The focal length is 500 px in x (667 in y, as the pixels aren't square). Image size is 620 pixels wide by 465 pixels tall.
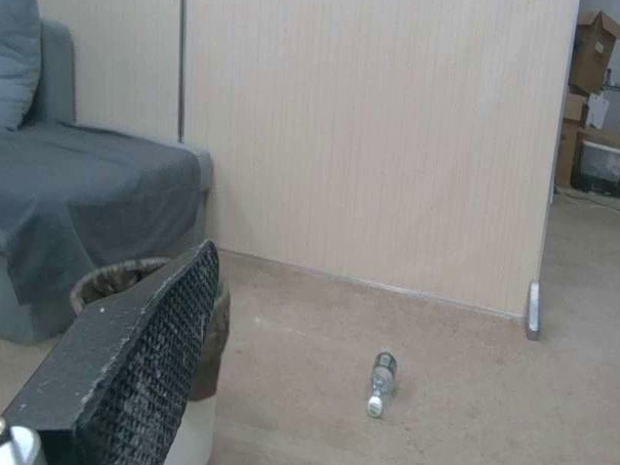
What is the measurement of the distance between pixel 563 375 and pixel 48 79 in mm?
1789

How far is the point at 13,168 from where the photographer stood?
1.30 meters

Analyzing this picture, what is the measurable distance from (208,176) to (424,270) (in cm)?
78.6

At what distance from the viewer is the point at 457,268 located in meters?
1.63

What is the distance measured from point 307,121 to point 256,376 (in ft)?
2.43

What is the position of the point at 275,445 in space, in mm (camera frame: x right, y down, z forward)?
(-65, 312, 993)

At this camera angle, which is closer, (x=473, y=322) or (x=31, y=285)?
(x=31, y=285)

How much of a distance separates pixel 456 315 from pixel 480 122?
470 millimetres

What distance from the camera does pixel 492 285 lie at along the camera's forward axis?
1609 millimetres

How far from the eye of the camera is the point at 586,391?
1239 millimetres

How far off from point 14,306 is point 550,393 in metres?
1.29

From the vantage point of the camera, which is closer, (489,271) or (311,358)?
(311,358)

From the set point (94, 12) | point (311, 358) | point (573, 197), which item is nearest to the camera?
point (311, 358)

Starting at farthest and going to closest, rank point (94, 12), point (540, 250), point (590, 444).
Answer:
point (94, 12), point (540, 250), point (590, 444)

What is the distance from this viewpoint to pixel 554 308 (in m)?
1.71

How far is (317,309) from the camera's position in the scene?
1.52 m

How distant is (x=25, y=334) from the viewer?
4.060ft

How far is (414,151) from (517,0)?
18.04 inches

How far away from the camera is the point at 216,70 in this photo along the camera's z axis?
1.76m

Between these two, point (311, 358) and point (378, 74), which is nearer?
point (311, 358)

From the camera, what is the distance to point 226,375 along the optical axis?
3.881 feet

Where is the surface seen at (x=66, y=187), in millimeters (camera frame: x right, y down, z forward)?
(-550, -76, 1236)

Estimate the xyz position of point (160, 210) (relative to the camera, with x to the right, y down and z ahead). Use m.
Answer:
(-0.427, -0.047, 1.535)
